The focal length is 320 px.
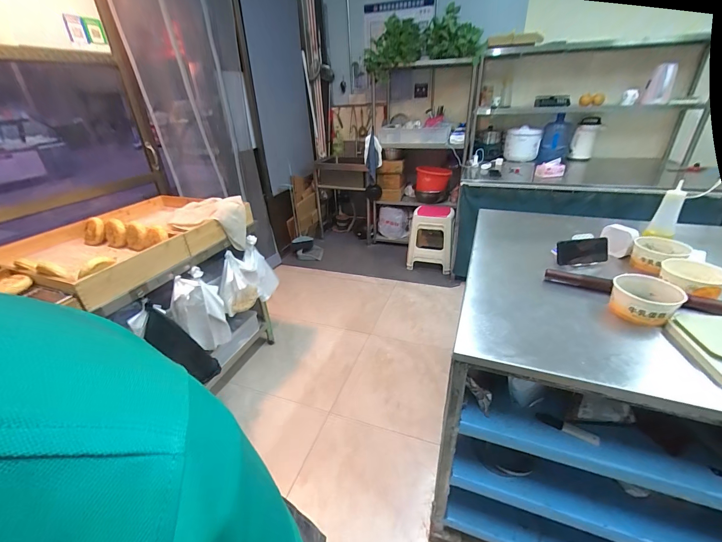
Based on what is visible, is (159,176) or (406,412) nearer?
(406,412)

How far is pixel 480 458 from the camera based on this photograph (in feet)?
3.013

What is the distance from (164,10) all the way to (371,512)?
9.820 feet

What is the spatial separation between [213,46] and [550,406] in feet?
9.045

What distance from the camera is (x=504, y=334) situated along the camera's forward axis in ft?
2.367

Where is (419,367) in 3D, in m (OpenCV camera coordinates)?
(0.337, 0.555, 1.840)

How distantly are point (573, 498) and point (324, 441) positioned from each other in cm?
94.9

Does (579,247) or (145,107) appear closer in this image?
(579,247)

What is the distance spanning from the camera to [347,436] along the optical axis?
57.37 inches

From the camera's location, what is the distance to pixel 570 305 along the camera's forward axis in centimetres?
82.8

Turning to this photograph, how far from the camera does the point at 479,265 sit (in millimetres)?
1041

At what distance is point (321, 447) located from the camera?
140.0 centimetres

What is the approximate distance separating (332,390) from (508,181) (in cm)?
190.4

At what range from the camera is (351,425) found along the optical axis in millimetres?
1509

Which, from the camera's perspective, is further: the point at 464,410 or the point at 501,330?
the point at 464,410

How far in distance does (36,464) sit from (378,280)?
2634 millimetres

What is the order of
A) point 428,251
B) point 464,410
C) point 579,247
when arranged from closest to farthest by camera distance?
point 464,410 < point 579,247 < point 428,251

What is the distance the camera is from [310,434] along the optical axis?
4.752ft

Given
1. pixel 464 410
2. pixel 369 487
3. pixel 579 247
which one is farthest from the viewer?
pixel 369 487

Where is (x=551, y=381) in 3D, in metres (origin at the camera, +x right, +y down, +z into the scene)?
(0.379, 0.220, 0.637)

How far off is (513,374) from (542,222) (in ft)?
3.199

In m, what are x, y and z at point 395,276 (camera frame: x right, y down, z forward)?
(0.294, 0.047, 2.746)

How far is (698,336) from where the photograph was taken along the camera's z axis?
0.678 meters
